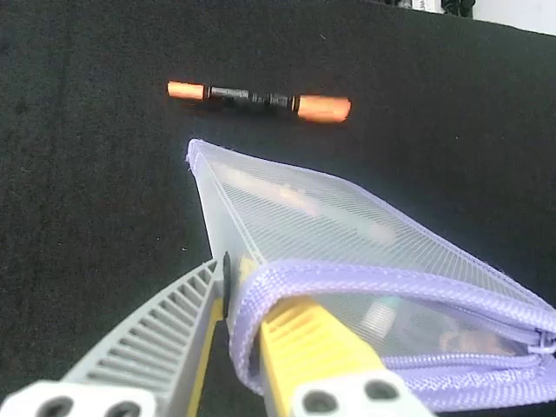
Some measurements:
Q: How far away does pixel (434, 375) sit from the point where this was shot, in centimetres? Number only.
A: 14.0
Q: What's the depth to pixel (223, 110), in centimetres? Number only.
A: 31.9
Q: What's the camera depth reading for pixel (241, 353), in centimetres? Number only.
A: 11.4
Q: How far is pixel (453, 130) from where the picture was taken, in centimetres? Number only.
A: 34.3
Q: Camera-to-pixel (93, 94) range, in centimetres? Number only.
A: 30.6
